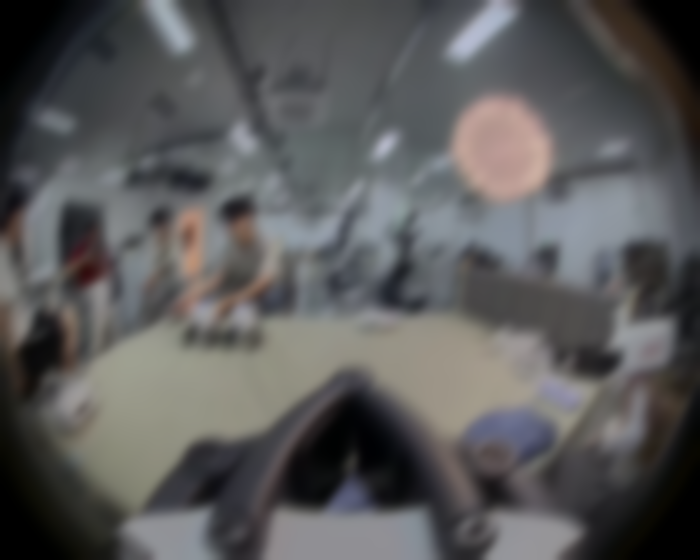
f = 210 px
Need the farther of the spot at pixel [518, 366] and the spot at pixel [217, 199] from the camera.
spot at pixel [217, 199]
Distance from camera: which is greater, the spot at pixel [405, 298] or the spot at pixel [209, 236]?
spot at pixel [209, 236]
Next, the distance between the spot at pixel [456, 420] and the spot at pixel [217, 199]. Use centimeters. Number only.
792
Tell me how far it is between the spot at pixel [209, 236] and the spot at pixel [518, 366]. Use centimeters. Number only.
788
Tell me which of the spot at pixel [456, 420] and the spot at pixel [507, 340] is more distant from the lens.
spot at pixel [507, 340]
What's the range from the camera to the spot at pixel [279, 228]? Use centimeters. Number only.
727
